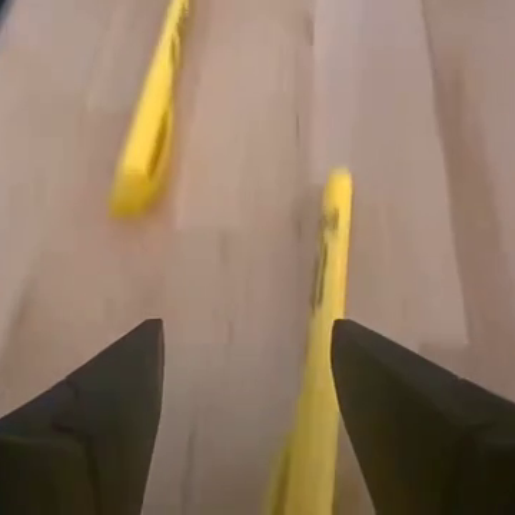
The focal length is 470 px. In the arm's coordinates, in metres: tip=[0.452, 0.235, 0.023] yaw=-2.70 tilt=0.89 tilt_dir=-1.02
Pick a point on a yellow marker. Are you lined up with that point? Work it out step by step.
Yellow marker: at (140, 169)
Where the gripper would land if it went straight down: (256, 373)
Gap right in the image ≈ -0.036 m
Gap up in the image ≈ 0.069 m
Image right, in the arm's axes = (cos(yaw), sin(yaw)) = (cos(-2.70), sin(-2.70)) = (-0.904, -0.427)
Image up, in the arm's axes = (-sin(yaw), cos(yaw)) = (0.427, -0.904)
Move = gap right * image right + gap up * image up = -0.036 * (-0.904, -0.427) + 0.069 * (0.427, -0.904) = (0.062, -0.047) m
New position = tip + move = (0.452, 0.235) + (0.062, -0.047) = (0.514, 0.188) m
Distance to move = sqrt(0.062^2 + (-0.047)^2) = 0.078 m
Lined up (within 0.02 m)? 0.078 >= 0.02, so no
